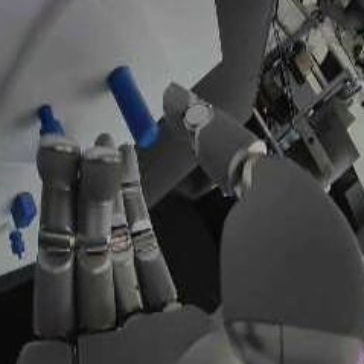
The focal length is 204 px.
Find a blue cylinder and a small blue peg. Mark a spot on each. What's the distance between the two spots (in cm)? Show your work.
Blue cylinder: pixel (133, 106), depth ≈ 11.3 cm
Small blue peg: pixel (48, 119), depth ≈ 9.4 cm
Offset in the image plane ≈ 4.5 cm
Depth offset = 11.3 - 9.4 = 1.9 cm
Distance = √(offset in the image plane² + depth offset²) = √(4.5² + 1.9²) = 4.9 cm
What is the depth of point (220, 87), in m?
0.262
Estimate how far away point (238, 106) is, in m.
0.392
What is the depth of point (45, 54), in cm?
7.5
